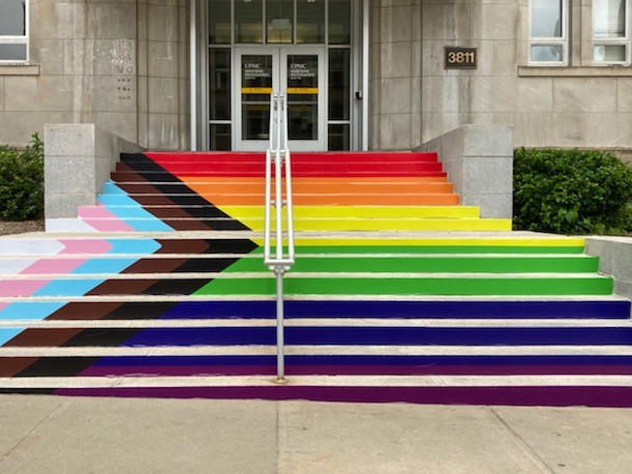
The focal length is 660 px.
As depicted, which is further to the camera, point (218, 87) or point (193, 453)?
point (218, 87)

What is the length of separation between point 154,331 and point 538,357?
341 centimetres

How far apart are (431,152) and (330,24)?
5.37m

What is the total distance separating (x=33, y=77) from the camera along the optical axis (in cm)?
1374

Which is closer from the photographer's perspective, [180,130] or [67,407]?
[67,407]

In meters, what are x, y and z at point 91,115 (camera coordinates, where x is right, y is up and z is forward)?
(-4.74, 2.56, 13.78)

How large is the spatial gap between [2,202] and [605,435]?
9.33m

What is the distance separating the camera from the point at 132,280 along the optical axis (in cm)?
674

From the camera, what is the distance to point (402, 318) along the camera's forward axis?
6439mm

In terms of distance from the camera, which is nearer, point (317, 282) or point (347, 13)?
point (317, 282)

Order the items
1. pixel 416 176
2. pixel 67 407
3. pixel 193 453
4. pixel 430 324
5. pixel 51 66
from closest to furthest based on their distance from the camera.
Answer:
pixel 193 453, pixel 67 407, pixel 430 324, pixel 416 176, pixel 51 66

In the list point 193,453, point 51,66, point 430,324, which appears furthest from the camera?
point 51,66

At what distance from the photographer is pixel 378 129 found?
571 inches

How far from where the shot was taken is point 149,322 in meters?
6.18

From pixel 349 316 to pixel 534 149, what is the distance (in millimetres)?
7936

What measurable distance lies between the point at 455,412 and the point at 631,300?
2405 millimetres

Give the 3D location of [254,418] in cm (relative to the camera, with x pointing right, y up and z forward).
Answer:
(-45, -134, 494)

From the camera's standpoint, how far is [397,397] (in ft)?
17.8

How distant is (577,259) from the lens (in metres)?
7.10

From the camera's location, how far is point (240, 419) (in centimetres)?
491

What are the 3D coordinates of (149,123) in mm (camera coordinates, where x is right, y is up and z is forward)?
(-3565, 2425, 14031)

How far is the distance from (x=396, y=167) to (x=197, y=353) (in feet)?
20.9

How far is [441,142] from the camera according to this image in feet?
36.6
